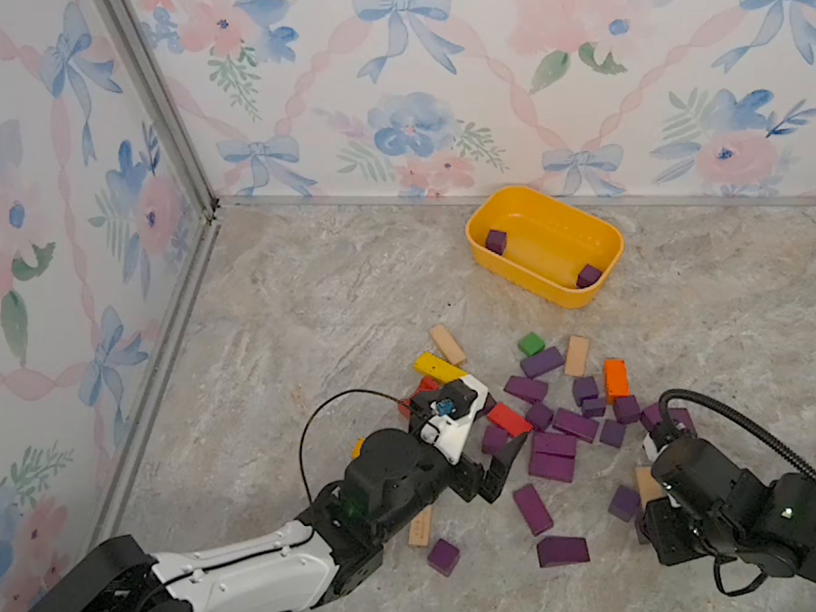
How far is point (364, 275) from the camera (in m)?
1.126
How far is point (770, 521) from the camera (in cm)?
57.9
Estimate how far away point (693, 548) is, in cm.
71.1
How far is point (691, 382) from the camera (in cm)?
100.6
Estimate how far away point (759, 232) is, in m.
1.194
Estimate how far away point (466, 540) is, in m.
0.859
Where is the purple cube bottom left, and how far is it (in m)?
(443, 555), 0.825 m
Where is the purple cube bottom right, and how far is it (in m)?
(626, 502), 0.866 m
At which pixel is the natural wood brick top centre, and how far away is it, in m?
(576, 356), 1.024 m
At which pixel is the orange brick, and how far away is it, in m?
(617, 374), 0.995 m
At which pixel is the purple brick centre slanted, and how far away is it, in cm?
(568, 423), 95.6 cm
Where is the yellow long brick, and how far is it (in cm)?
(440, 368), 100.2 cm
